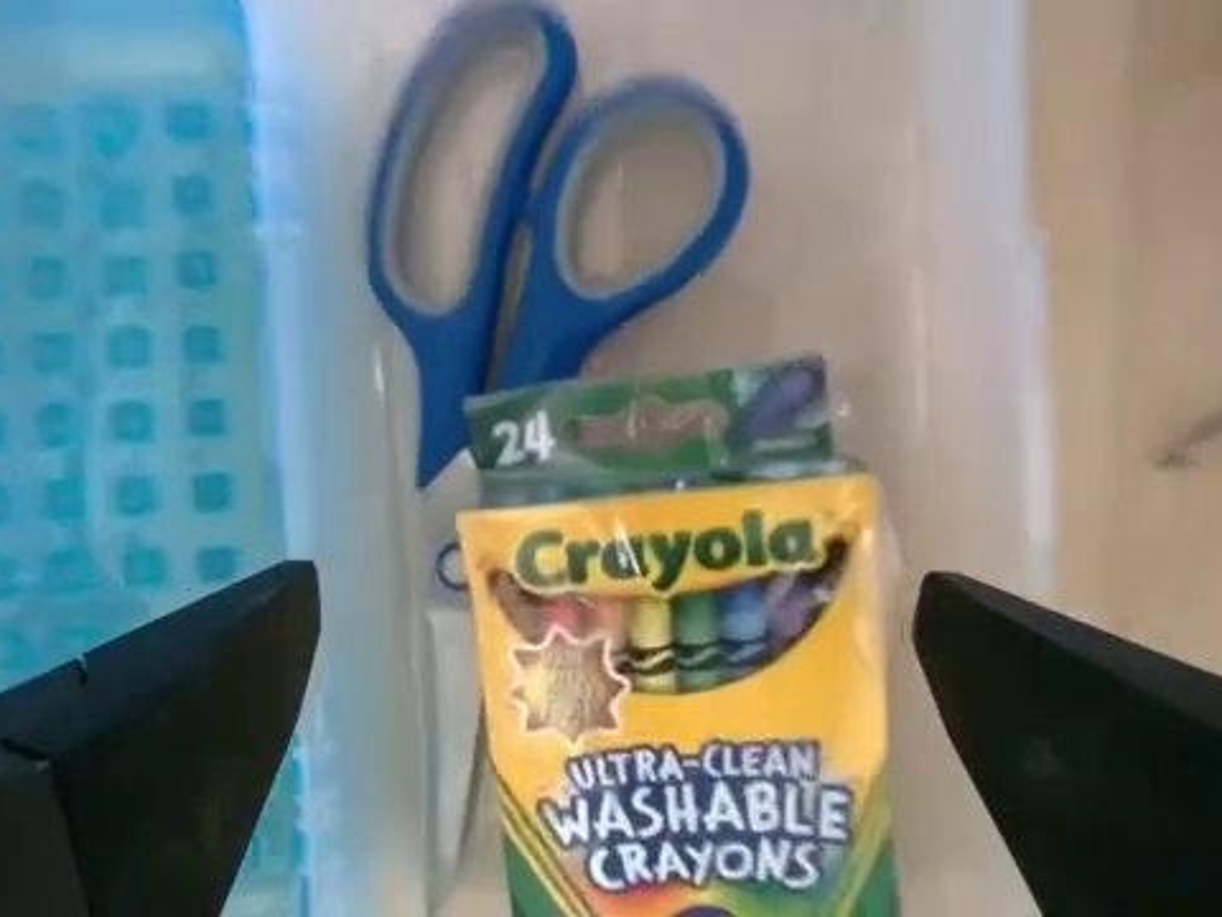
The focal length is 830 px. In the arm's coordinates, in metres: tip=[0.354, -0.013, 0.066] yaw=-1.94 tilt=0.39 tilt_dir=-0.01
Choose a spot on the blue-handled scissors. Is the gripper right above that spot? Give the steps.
Blue-handled scissors: at (538, 217)
Going straight down, the gripper lands at: (631, 582)
Offset right in the image ≈ -0.021 m
Offset up in the image ≈ 0.072 m
Image right, in the arm's axes = (cos(yaw), sin(yaw)) = (cos(-1.94), sin(-1.94)) = (-0.361, -0.933)
Image up, in the arm's axes = (-sin(yaw), cos(yaw)) = (0.933, -0.361)
Move = offset right * image right + offset up * image up = -0.021 * (-0.361, -0.933) + 0.072 * (0.933, -0.361) = (0.075, -0.006) m
Target = tip + move = (0.354, -0.013) + (0.075, -0.006) = (0.429, -0.019) m
Distance to move = sqrt(0.075^2 + (-0.006)^2) = 0.075 m
Lined up (within 0.02 m)? 0.075 >= 0.02, so no
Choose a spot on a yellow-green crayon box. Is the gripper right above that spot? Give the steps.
Yellow-green crayon box: at (678, 666)
Going straight down, the gripper lands at: (631, 582)
Offset right in the image ≈ 0.008 m
Offset up in the image ≈ -0.014 m
Image right, in the arm's axes = (cos(yaw), sin(yaw)) = (cos(-1.94), sin(-1.94)) = (-0.361, -0.933)
Image up, in the arm's axes = (-sin(yaw), cos(yaw)) = (0.933, -0.361)
Move = offset right * image right + offset up * image up = 0.008 * (-0.361, -0.933) + (-0.014) * (0.933, -0.361) = (-0.016, -0.002) m
Target = tip + move = (0.354, -0.013) + (-0.016, -0.002) = (0.338, -0.015) m
Distance to move = sqrt((-0.016)^2 + (-0.002)^2) = 0.016 m
Lined up (within 0.02 m)? 0.016 < 0.02, so yes
